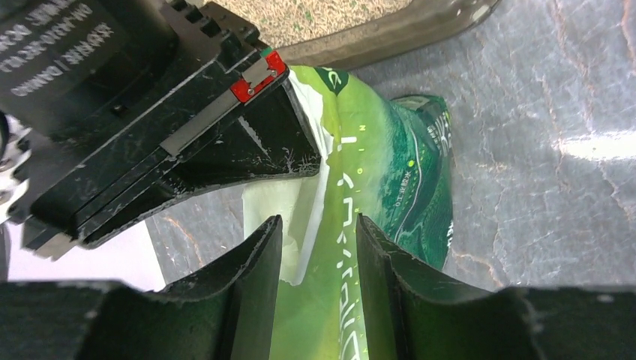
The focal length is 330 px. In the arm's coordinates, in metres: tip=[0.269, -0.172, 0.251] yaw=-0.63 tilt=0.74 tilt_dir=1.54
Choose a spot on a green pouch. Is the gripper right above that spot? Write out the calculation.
Green pouch: at (382, 138)
Going straight down, the gripper lands at: (357, 191)
Offset right in the image ≈ 0.005 m
Offset up in the image ≈ 0.029 m
Image right, in the arm's axes = (cos(yaw), sin(yaw)) = (cos(-0.63), sin(-0.63)) = (0.808, -0.589)
Image up, in the arm's axes = (-sin(yaw), cos(yaw)) = (0.589, 0.808)
Move = offset right × image right + offset up × image up = 0.005 × (0.808, -0.589) + 0.029 × (0.589, 0.808) = (0.021, 0.020) m
Target = tip + move = (0.269, -0.172) + (0.021, 0.020) = (0.290, -0.152) m
Distance to move = √(0.021² + 0.020²) = 0.029 m
Lined up (within 0.02 m)? 0.029 ≥ 0.02, so no
